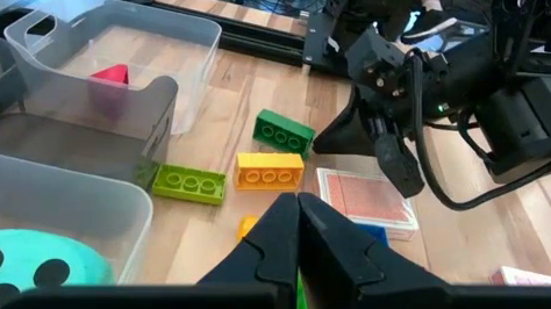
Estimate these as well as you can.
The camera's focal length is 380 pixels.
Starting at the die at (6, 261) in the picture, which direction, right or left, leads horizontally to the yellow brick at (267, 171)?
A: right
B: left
A

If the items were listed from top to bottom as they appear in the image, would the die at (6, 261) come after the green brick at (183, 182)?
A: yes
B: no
A

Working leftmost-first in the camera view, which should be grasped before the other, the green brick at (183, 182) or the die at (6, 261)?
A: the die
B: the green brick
A

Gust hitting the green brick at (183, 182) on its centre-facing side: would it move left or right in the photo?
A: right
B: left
B

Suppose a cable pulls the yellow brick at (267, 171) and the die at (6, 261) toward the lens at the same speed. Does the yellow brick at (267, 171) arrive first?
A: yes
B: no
B

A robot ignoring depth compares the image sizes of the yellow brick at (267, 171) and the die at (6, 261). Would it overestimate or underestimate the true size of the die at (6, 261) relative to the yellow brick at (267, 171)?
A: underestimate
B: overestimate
B

